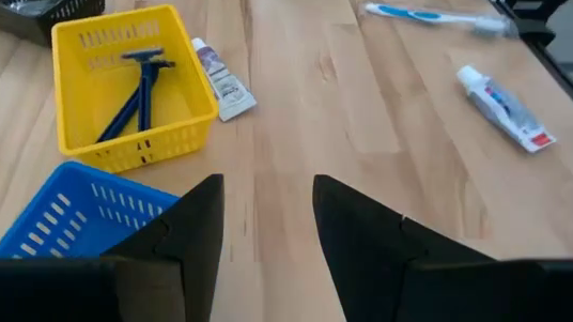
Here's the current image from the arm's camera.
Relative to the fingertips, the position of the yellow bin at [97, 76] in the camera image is higher.
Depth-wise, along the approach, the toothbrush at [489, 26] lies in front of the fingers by 0.335 m.
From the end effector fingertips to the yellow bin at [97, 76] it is 0.291 m.
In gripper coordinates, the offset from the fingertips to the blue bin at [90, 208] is 0.117 m left, 0.080 m down and 0.117 m forward.
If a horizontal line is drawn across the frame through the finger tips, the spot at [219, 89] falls above it.
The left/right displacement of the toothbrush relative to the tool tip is 0.289 m right.
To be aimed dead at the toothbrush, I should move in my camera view up.
